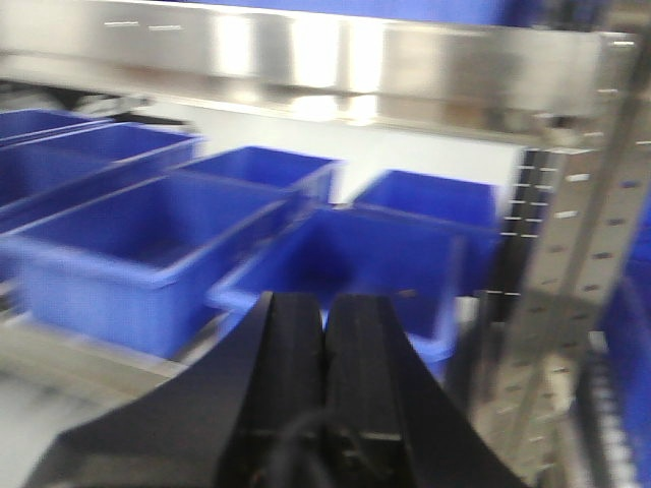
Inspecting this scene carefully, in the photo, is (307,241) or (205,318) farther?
(307,241)

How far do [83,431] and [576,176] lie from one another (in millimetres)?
635

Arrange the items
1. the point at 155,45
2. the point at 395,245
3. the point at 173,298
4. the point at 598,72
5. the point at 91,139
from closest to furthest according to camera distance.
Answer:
the point at 598,72, the point at 155,45, the point at 173,298, the point at 395,245, the point at 91,139

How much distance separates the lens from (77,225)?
1162mm

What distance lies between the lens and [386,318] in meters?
0.111

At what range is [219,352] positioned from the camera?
0.093 m

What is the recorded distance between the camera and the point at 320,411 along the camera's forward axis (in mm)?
84

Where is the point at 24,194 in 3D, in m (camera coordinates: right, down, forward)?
(-0.891, -0.078, 1.581)

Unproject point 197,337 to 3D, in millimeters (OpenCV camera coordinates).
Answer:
(-225, 229, 993)

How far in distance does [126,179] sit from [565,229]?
118.5cm

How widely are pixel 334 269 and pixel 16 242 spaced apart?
69.3cm

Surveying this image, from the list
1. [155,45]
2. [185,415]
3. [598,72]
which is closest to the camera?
[185,415]

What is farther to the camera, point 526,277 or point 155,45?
point 526,277

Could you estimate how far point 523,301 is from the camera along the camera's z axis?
0.707 meters

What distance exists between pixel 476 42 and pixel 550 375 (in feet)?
1.743

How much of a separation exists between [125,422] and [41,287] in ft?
3.059

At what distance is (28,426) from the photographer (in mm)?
1261

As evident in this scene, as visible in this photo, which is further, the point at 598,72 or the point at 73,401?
the point at 73,401

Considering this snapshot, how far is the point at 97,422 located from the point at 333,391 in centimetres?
3.8

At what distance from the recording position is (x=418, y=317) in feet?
3.663

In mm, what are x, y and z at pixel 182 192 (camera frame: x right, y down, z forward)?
(-363, -77, 1414)

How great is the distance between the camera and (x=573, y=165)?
0.580 meters

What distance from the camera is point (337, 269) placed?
50.23 inches
